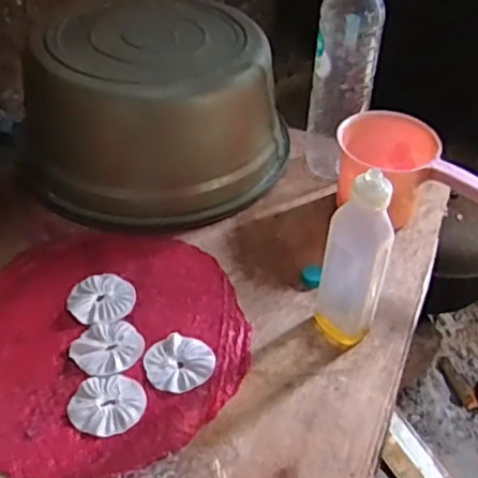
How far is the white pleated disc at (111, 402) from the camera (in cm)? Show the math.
Edge pixels: (66, 406), (146, 406)
Actual size ~ 8.5 cm
Size in the image = 146 - 66 = 80 px
Focal length ~ 640 px
Depth = focal length * actual size / size in the image = 640 * 8.5 / 80 = 68.0 cm
